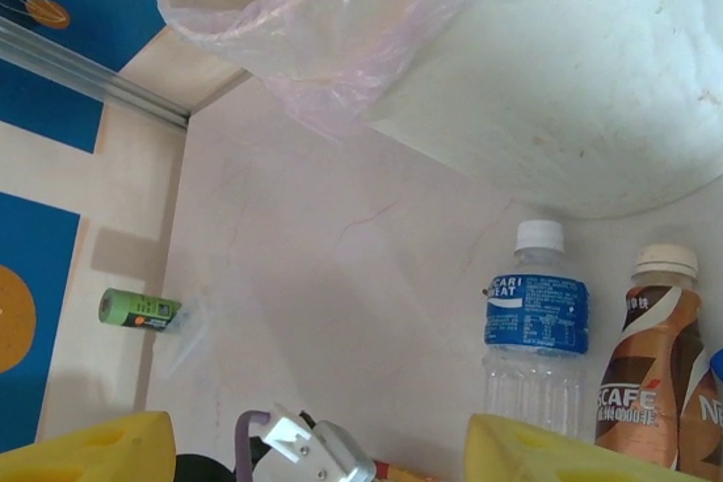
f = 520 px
the orange bottle at (660,416) left or right of hand = Right
the orange bottle at (660,416) depth along approach from the jaw tips = 13 cm
